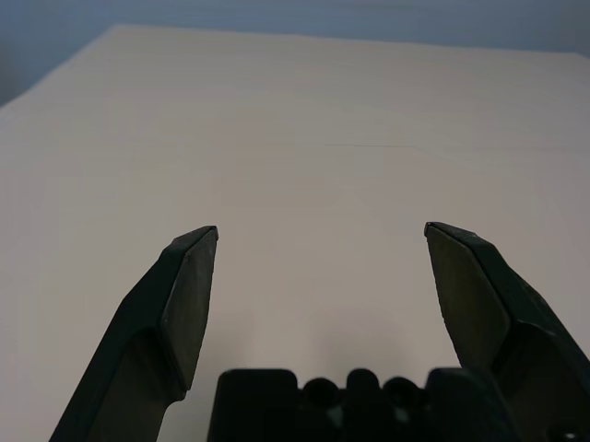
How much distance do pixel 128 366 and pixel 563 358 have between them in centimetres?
8.8

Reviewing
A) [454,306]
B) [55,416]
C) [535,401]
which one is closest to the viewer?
[535,401]

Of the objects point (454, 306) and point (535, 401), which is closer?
point (535, 401)

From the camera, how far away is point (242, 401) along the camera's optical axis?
63mm

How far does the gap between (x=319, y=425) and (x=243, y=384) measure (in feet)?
0.05

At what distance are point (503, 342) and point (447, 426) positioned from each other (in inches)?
1.49

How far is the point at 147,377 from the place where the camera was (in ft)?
0.26

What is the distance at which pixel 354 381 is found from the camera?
0.215ft

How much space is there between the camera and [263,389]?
0.06 metres

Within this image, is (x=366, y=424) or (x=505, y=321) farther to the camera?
(x=505, y=321)

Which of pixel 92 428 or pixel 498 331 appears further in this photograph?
pixel 498 331

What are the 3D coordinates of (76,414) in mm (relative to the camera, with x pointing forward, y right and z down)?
(63, -38, 34)

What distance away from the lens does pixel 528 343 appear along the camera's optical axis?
8.3cm

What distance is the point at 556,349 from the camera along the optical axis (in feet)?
0.25

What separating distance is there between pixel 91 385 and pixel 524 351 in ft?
0.30

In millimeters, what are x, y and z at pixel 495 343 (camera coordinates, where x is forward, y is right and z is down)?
(88, 49, 30)

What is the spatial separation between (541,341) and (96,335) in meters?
0.19

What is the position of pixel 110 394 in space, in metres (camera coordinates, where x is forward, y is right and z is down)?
(0.066, -0.034, 0.032)

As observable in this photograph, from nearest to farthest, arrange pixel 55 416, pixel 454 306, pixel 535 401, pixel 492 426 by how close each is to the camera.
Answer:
pixel 492 426 < pixel 535 401 < pixel 454 306 < pixel 55 416

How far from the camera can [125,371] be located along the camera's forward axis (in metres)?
0.07

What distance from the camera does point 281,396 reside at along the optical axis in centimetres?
6.3

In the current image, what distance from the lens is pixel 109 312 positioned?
0.20 metres

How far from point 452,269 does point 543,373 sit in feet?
0.12
